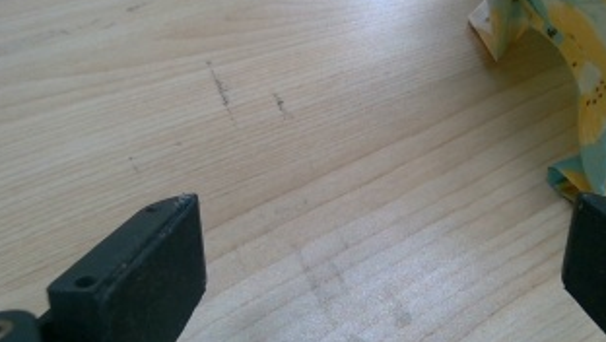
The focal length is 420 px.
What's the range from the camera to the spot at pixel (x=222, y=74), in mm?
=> 197 mm
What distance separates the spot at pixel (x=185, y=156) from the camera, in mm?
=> 173 mm
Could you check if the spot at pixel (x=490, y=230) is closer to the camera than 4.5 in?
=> no
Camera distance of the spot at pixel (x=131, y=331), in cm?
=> 6.8 cm
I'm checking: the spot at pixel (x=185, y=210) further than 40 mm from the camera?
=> yes
